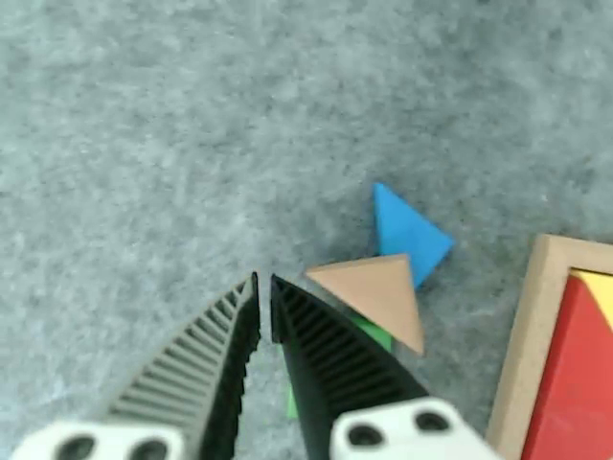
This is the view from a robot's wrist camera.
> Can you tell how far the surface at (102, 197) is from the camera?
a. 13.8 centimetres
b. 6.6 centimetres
a
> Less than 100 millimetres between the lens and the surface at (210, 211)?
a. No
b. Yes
a
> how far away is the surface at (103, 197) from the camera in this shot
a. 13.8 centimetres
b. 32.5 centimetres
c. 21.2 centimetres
a
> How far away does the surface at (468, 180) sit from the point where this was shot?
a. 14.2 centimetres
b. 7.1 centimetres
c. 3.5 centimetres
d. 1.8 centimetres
a
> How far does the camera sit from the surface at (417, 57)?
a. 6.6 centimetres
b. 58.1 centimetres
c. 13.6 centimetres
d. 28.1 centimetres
c
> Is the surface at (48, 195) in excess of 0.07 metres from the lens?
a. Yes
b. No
a
